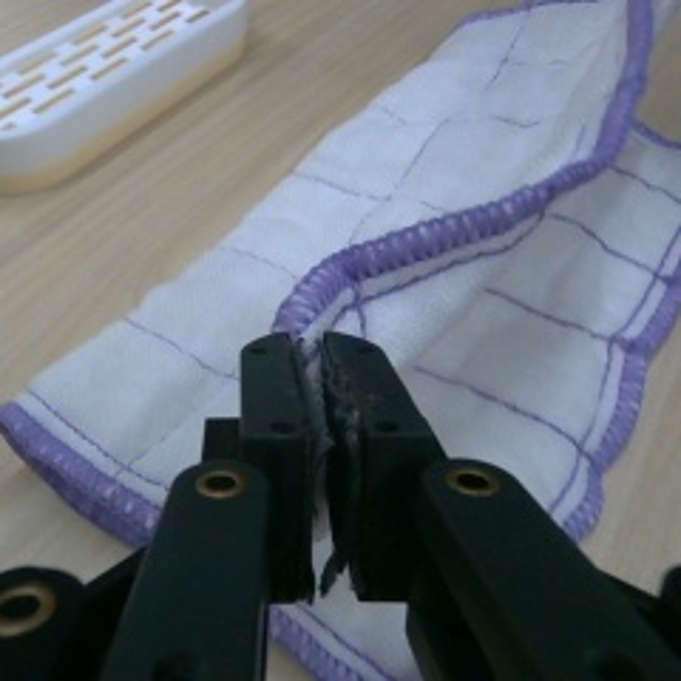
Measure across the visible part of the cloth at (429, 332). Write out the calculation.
Actual size: about 14.9 cm
Edges: (296, 172), (592, 527)
Size in the image = sqrt((592 - 296)^2 + (527 - 172)^2) = 462 px
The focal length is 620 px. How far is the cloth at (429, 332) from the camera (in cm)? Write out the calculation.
Depth = focal length * actual size / size in the image = 620 * 14.9 / 462 = 20.0 cm
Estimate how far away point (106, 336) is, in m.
0.180
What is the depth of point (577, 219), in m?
0.215
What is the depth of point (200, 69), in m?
0.268
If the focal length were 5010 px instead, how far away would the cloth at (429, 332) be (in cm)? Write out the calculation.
Depth = focal length * actual size / size in the image = 5010 * 14.9 / 462 = 161.6 cm
